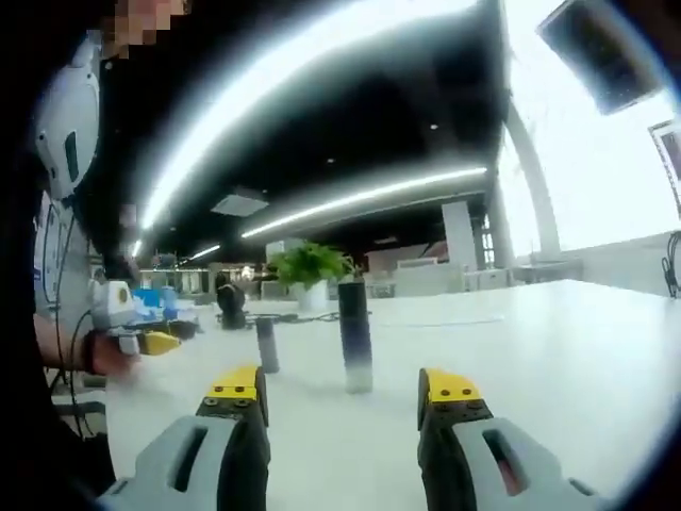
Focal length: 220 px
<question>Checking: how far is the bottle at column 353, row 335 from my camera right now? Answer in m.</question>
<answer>Around 0.22 meters.</answer>
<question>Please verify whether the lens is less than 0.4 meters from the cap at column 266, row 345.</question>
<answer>Yes.</answer>
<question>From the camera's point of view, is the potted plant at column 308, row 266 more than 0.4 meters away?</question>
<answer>Yes.</answer>
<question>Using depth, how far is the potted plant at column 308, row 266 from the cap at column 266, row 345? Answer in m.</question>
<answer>Around 0.69 meters.</answer>
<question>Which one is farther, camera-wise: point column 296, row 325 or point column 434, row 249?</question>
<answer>Point column 434, row 249.</answer>
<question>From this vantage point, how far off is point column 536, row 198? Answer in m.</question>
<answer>Around 1.64 meters.</answer>
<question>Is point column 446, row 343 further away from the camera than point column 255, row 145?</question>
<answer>No.</answer>
